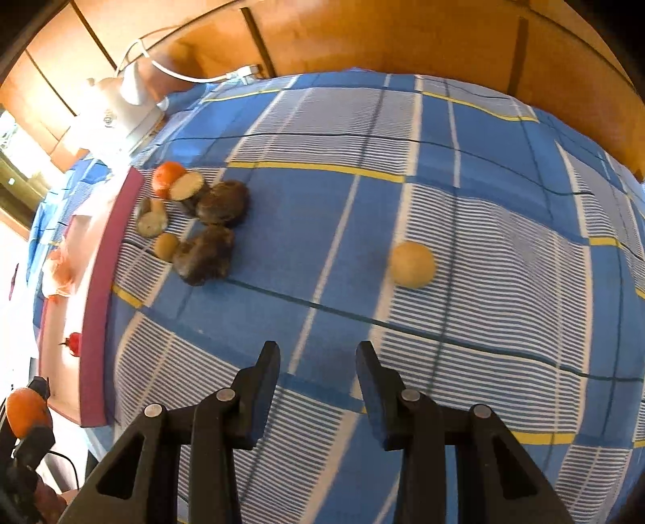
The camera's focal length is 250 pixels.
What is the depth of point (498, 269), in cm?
12.8
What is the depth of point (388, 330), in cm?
13.2
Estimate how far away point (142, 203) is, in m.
0.18
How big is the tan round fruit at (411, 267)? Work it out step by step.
Real size ≈ 2.5 cm
Edges: (407, 287), (418, 243)
Size in the image = sqrt((418 - 407)^2 + (287 - 243)^2) = 45 px
